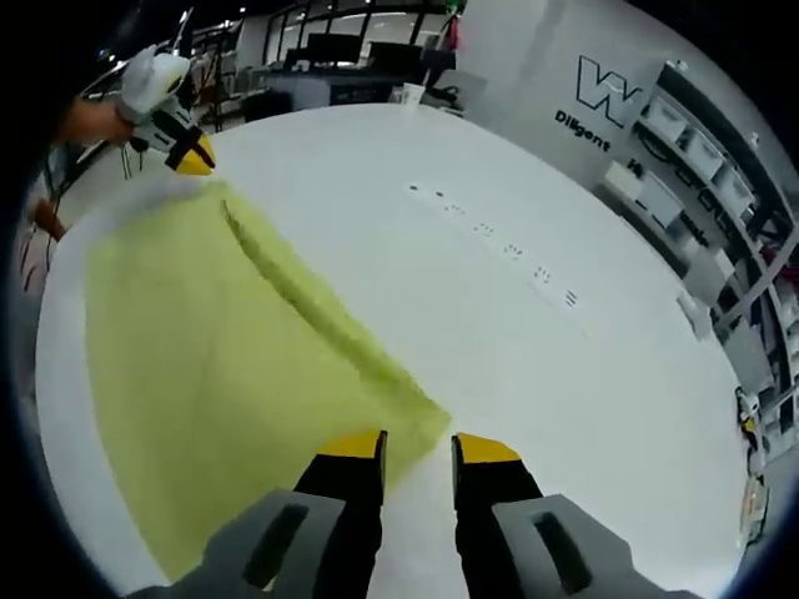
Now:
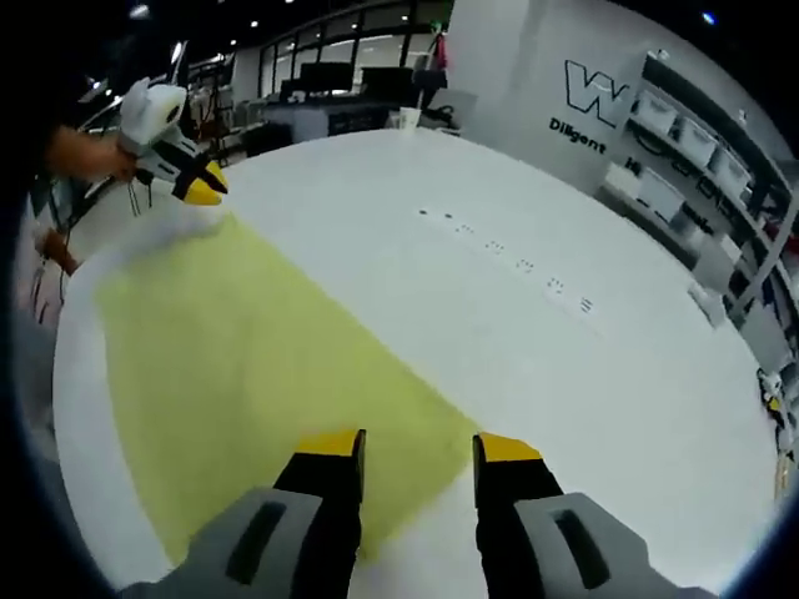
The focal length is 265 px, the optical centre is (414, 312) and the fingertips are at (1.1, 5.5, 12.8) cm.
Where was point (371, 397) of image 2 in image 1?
[348, 383]
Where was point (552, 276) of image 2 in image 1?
[539, 265]
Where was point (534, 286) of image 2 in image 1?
[521, 274]
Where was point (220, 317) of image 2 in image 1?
[204, 287]
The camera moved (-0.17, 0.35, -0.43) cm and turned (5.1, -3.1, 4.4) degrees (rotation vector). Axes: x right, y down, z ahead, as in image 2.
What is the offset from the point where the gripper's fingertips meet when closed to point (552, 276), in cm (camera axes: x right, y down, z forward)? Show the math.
Same point in image 1: (539, 265)
Lens distortion: small
Without the rotation = (539, 265) rotated by (-5.1, 3.1, -4.4) degrees = (552, 278)
Disparity in y = 278 - 276 = 2 px, too small to triangulate
Estimated depth ~ 28.0 cm
Right of the camera ~ 16.2 cm
Down from the camera ~ -4.2 cm
Offset = (right, down, depth) - fingertips = (16.2, -4.2, 28.0) - (1.1, 5.5, 12.8) = (15.1, -9.7, 15.2) cm
Between the fingers? no
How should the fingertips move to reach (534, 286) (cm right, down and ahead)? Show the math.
Same point in image 1: (521, 274)
Lens distortion: small
Without the rotation = (521, 274) rotated by (-5.1, 3.1, -4.4) degrees = (534, 288)
Disparity in y = 288 - 286 = 2 px, too small to triangulate
Estimated depth ~ 26.1 cm
Right of the camera ~ 12.8 cm
Down from the camera ~ -2.7 cm
Offset = (right, down, depth) - fingertips = (12.8, -2.7, 26.1) - (1.1, 5.5, 12.8) = (11.7, -8.2, 13.3) cm
Between the fingers? no
